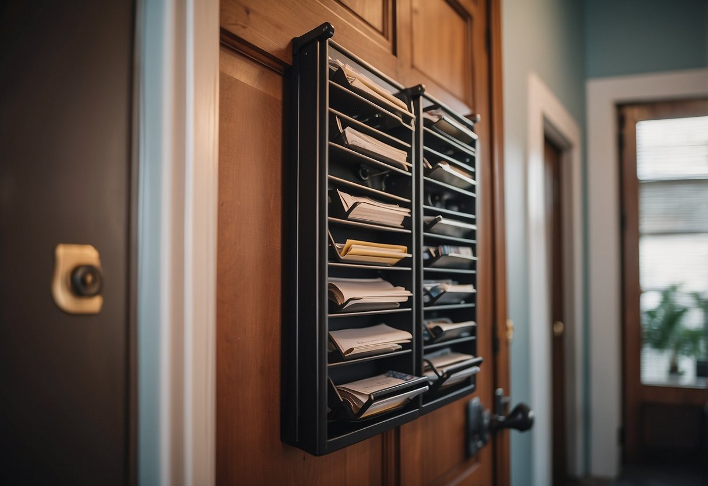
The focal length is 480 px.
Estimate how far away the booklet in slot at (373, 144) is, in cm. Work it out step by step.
Edge pixels: (337, 130), (408, 166)
Real span ≈ 13.0 cm
Apparent span = √((408 − 337)² + (166 − 130)²) = 80 px
Depth = focal length × real span ÷ apparent span = 480 × 13.0 ÷ 80 = 78.0 cm
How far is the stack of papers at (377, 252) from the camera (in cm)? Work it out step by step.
Edge pixels: (335, 247), (411, 255)
Real span ≈ 12.5 cm
Apparent span = √((411 − 335)² + (255 − 247)²) = 76 px
Depth = focal length × real span ÷ apparent span = 480 × 12.5 ÷ 76 = 78.9 cm
